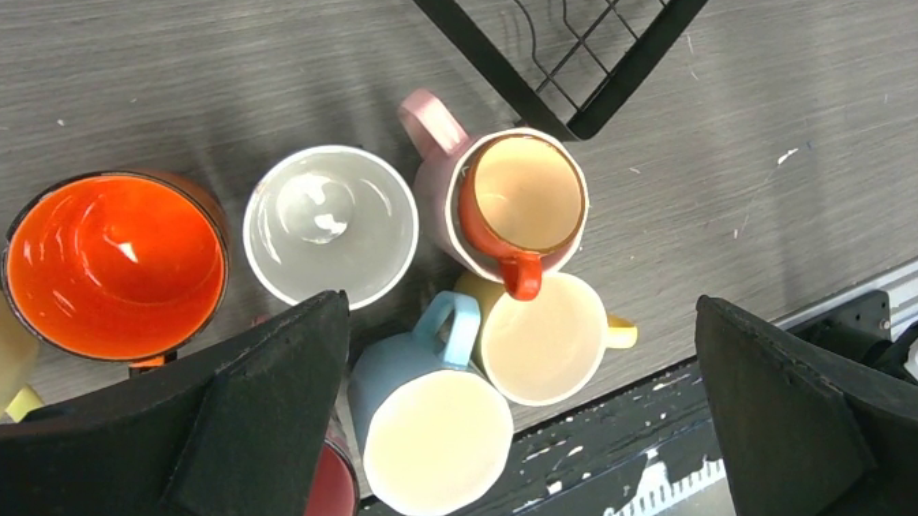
Prompt: On a mirror-reversed display of this view, which side of the light blue mug at (427, 408) would the orange mug at (115, 261) show up on, right or left?
Response: right

Prompt: Which way would you flick the yellow mug at (549, 333), left or right from the camera's view, to shrink its gap to the orange mug at (115, 261)?
Response: left

Prompt: If objects in the photo were listed from top to bottom, which of the light blue mug at (427, 408) or the orange mug at (115, 261) would come later?
Response: the light blue mug

Prompt: If you cropped rows off the top of the photo one at a time, which of the light blue mug at (427, 408) or the pink mug at (448, 148) would disappear first?
Response: the pink mug

